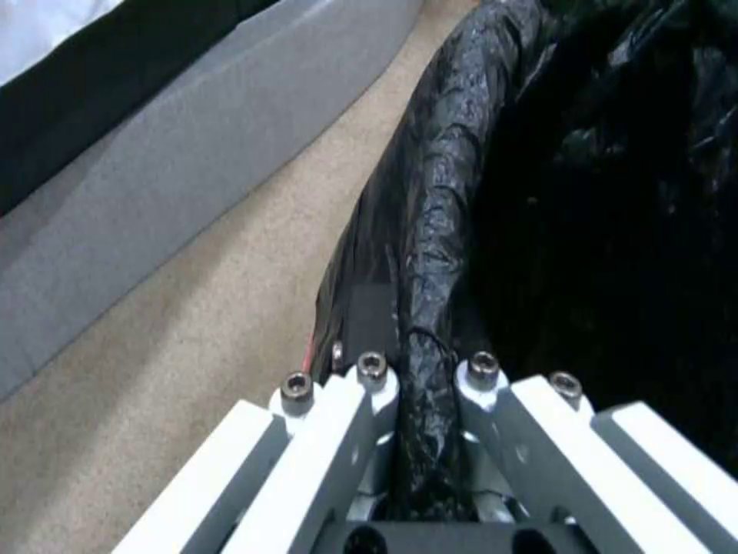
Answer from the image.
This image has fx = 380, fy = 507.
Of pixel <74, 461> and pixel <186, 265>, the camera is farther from pixel <186, 265>.
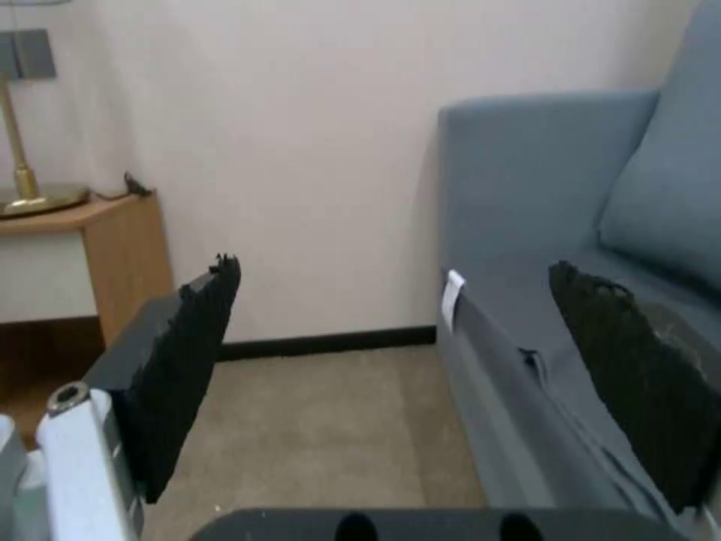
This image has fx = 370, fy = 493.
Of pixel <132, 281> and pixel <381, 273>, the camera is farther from pixel <381, 273>.
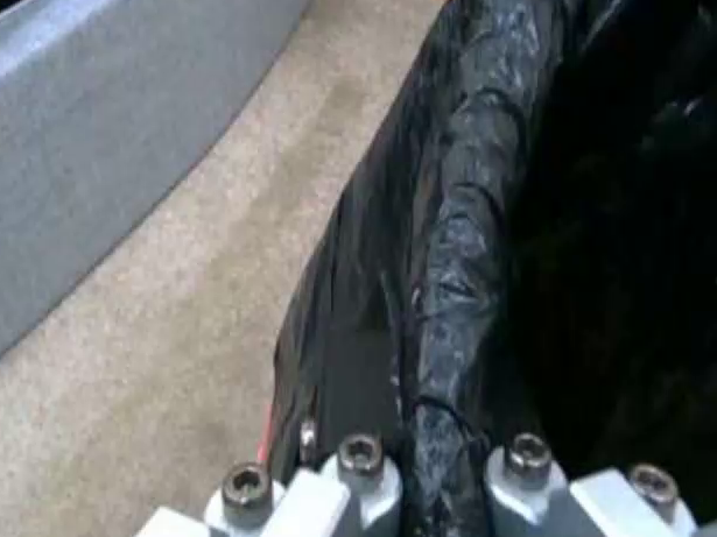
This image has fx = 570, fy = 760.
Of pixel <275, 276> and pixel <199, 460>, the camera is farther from pixel <275, 276>.
